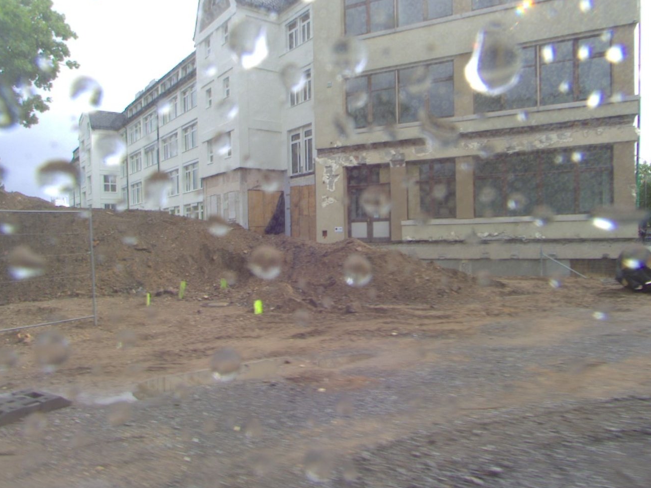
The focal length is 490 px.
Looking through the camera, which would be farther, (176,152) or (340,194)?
(176,152)

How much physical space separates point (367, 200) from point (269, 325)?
51.5 feet

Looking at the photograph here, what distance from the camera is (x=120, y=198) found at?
7181 cm

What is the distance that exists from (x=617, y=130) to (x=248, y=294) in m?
15.5

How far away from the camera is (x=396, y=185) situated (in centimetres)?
2269

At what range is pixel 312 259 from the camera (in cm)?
1302

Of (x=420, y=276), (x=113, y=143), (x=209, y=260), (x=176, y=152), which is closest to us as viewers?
(x=420, y=276)

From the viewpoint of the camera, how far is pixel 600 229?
19.3 m

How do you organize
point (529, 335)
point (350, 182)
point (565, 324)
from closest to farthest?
point (529, 335) < point (565, 324) < point (350, 182)

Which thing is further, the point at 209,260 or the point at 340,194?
the point at 340,194

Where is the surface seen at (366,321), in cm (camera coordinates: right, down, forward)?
(73, 132, 877)

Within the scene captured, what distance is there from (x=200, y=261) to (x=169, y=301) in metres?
3.03

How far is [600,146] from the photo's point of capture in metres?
19.5

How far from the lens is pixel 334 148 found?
78.5 ft

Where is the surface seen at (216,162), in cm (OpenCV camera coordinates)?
(-835, -602, 3751)

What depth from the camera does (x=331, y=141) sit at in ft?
78.5

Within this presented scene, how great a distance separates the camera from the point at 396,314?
9.65m

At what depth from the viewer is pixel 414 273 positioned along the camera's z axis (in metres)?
12.3

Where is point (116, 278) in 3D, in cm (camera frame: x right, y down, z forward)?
(-535, 86, 1243)

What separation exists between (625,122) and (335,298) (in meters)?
14.5

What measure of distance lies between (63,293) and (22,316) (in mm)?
2340

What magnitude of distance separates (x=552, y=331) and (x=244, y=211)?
2838 centimetres

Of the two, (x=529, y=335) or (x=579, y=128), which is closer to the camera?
(x=529, y=335)
